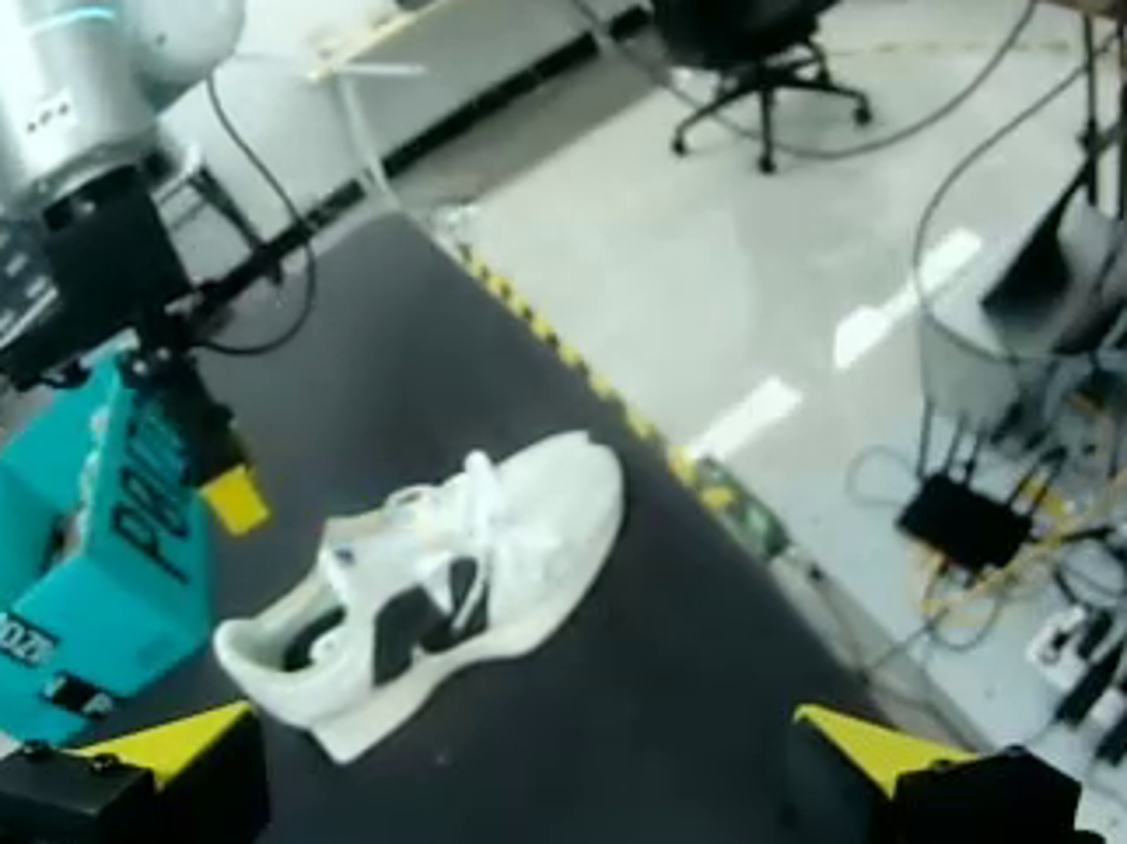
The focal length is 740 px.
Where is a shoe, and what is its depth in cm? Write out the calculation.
Location: (453, 576)
Edges: (385, 506), (480, 661)
Size in pixels = √((480 − 385)² + (661 − 506)²) = 182 px
Physical size ≈ 11.8 cm
Distance = focal length × physical size ÷ size in pixels = 740 × 11.8 ÷ 182 = 48.0 cm
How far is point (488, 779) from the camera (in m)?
0.42
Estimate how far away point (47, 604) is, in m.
0.52
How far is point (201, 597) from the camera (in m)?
0.65
